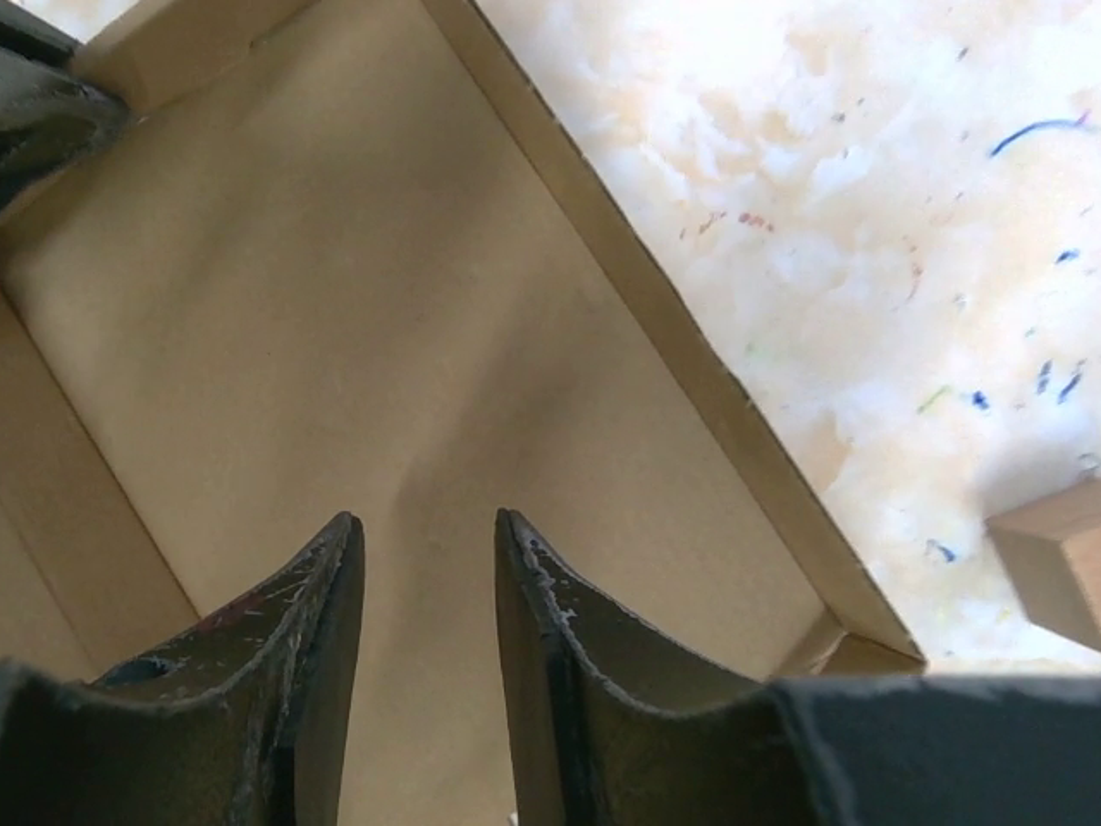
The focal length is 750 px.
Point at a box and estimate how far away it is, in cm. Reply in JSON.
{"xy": [325, 310], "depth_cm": 18.0}
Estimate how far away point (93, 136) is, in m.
0.168
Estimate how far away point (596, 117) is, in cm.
17.1
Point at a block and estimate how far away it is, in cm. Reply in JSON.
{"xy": [1086, 541], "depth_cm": 13.6}
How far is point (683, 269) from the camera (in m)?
0.169
